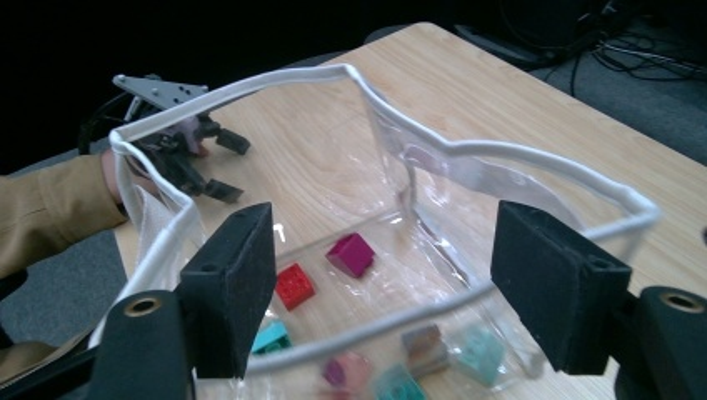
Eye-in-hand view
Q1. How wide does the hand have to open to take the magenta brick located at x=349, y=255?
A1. 1.5 in

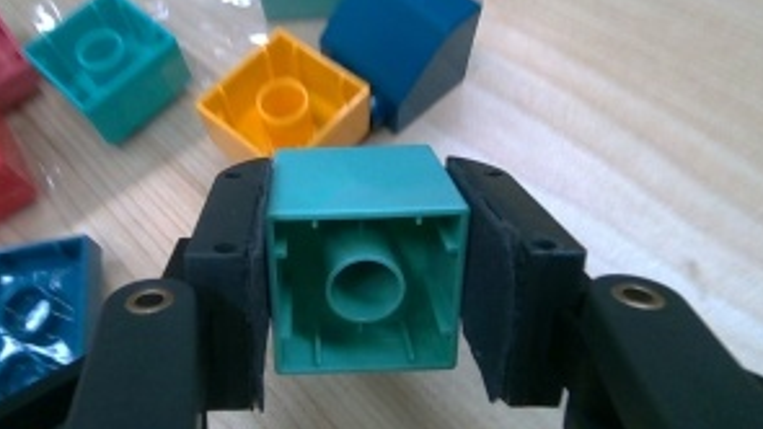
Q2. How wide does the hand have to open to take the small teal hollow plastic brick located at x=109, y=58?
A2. 1.4 in

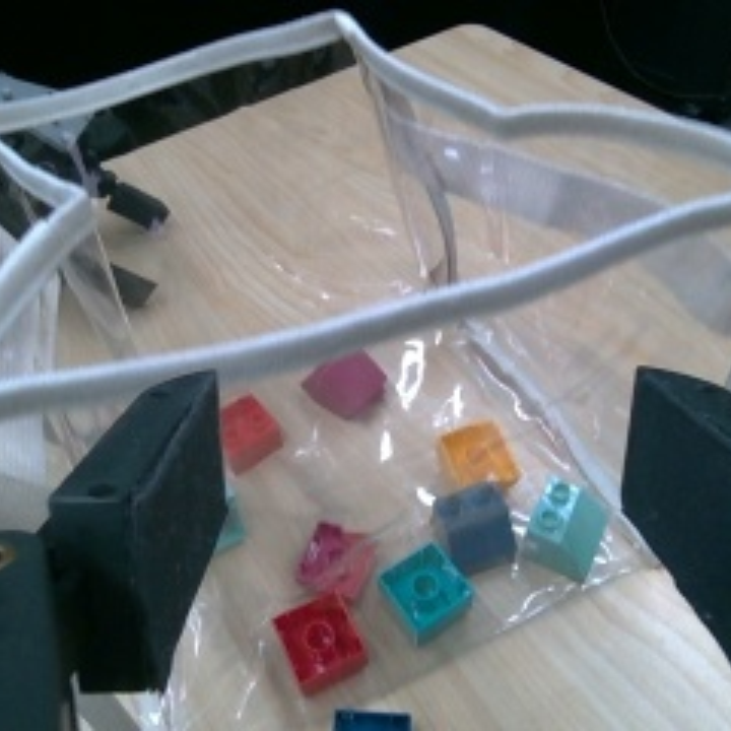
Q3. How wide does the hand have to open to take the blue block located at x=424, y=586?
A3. 1.3 in

